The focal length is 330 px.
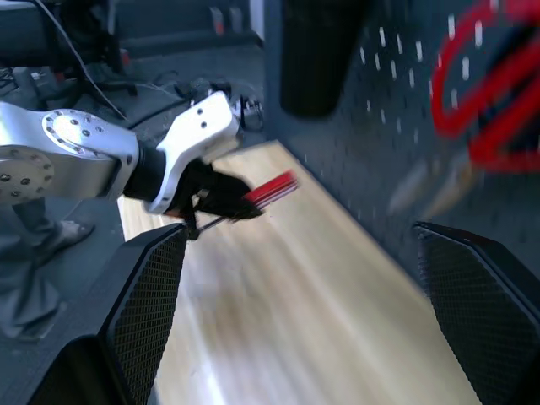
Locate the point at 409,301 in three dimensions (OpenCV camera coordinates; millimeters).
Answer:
(160, 110, 368)

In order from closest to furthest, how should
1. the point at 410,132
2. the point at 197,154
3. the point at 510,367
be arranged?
1. the point at 510,367
2. the point at 197,154
3. the point at 410,132

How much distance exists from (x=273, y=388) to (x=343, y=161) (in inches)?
11.30

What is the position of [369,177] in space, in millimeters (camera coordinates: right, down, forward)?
(126, -30, 405)

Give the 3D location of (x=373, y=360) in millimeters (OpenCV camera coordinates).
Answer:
(103, 152, 318)

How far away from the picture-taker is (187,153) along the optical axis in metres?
0.261

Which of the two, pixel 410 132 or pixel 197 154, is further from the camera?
pixel 410 132

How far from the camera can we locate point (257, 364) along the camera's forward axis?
319 millimetres

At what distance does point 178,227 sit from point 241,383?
262 mm

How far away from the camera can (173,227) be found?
0.096 metres

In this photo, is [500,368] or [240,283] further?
[240,283]

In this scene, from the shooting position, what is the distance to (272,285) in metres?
0.390

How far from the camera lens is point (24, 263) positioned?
97.8 centimetres

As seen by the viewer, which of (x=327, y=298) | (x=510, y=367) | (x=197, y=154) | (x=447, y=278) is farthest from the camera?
(x=327, y=298)

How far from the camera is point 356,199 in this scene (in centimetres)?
44.9

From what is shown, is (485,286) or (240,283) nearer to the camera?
(485,286)

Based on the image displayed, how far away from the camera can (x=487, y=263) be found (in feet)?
0.234

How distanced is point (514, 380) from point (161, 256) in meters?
0.078

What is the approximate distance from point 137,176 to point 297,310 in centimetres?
21.8

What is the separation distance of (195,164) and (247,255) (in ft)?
0.590

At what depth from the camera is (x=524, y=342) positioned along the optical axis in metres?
0.062

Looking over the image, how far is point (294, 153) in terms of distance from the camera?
0.594 metres
